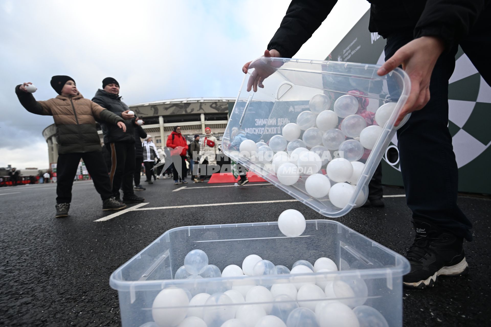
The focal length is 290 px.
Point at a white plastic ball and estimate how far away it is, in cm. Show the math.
Location: (310, 295)
Edge pixels: (298, 303), (321, 289)
Apparent size = sqrt((321 - 298)**2 + (303 - 289)**2) = 27 px
Actual size ~ 6.4 cm
Distance = focal length * actual size / apparent size = 290 * 6.4 / 27 = 68.7 cm
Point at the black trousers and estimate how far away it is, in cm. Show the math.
Location: (436, 139)
Edge pixels: (428, 221), (481, 13)
Apparent size = sqrt((481 - 428)**2 + (221 - 13)**2) = 215 px
Actual size ~ 64.6 cm
Distance = focal length * actual size / apparent size = 290 * 64.6 / 215 = 87.1 cm
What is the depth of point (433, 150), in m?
0.868
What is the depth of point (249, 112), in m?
1.106
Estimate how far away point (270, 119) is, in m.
1.088
